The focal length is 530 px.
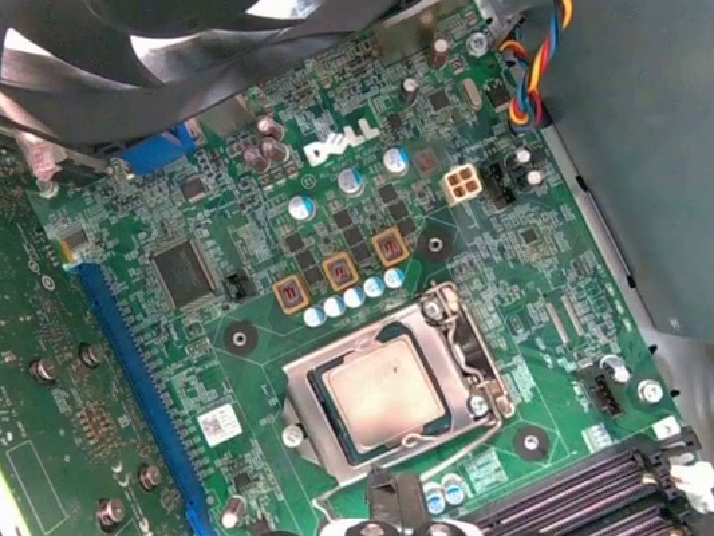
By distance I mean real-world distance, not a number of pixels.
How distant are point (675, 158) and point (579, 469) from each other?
10.6cm

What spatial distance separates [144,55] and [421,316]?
0.370ft

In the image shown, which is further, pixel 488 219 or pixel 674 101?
pixel 488 219

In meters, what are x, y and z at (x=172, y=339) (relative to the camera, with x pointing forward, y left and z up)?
(0.187, 0.065, -0.025)

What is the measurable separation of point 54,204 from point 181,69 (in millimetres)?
92

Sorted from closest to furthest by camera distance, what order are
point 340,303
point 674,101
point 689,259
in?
1. point 674,101
2. point 689,259
3. point 340,303

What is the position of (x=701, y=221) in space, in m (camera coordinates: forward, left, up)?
(0.136, -0.089, 0.012)

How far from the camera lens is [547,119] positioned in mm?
191

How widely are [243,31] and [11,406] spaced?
0.349ft

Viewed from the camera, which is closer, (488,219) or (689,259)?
(689,259)

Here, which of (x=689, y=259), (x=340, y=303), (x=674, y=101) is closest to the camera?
(x=674, y=101)

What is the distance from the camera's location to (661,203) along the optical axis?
0.489 ft

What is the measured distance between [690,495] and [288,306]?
142 mm

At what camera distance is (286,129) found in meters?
0.19

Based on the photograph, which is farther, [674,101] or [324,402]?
[324,402]

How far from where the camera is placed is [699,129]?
0.12 metres

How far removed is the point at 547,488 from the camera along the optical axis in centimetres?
17.7

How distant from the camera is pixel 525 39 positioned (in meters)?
0.18

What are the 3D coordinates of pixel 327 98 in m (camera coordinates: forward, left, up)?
(0.186, 0.010, 0.060)

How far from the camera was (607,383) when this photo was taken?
16.9 cm

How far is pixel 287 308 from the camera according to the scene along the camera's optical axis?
17.8cm

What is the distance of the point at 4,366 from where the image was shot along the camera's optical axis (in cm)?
12.9
